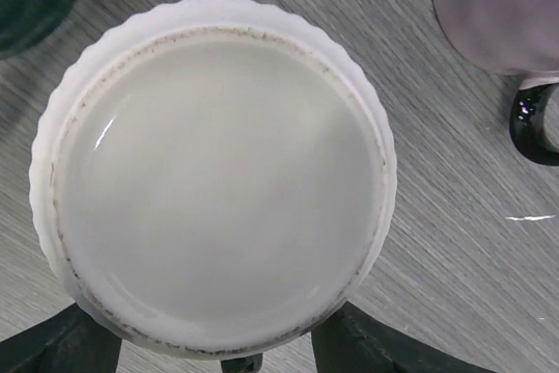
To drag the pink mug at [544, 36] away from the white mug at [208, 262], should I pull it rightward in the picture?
yes
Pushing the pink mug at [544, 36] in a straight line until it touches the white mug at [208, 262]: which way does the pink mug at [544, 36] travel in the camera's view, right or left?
left
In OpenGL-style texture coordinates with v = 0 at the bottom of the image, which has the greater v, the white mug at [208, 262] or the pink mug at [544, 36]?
the pink mug
